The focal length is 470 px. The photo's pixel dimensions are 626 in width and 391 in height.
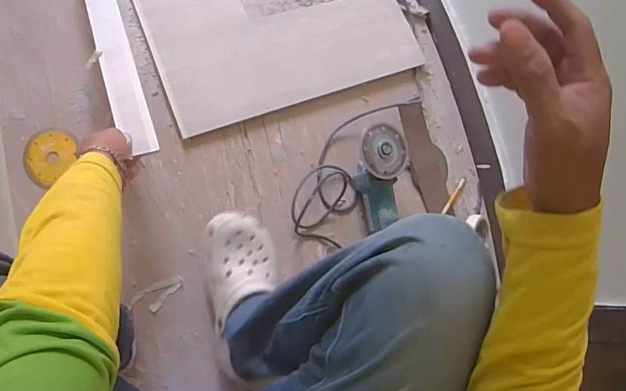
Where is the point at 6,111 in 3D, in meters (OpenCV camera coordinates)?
(-0.509, -0.140, 0.653)

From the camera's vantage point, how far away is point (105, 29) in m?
0.65

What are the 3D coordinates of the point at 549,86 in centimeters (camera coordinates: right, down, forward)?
(13.7, -5.6, 23.6)

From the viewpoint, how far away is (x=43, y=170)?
2.198 ft

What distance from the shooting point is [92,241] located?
354mm

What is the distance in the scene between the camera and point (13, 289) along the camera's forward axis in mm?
280

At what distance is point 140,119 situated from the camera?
62.1 centimetres

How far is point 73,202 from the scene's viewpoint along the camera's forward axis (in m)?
0.39

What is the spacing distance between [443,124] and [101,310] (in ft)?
2.75

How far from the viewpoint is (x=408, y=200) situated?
0.92 m

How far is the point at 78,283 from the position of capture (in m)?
0.31

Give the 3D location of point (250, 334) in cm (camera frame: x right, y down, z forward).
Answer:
(-7.8, 18.7, 60.9)

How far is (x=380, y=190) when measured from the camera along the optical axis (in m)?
0.82
